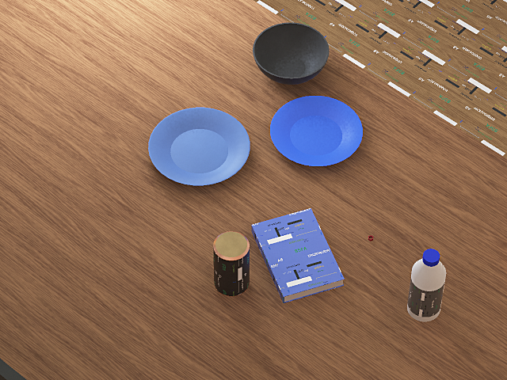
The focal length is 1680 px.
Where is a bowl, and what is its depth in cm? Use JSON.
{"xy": [291, 52], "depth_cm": 350.8}
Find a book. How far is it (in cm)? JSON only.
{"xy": [297, 255], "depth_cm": 316.5}
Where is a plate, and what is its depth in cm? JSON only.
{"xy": [199, 146], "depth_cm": 335.1}
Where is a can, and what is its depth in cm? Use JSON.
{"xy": [231, 264], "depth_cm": 304.7}
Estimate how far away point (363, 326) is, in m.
3.092
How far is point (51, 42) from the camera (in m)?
3.531
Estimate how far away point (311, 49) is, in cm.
349.5
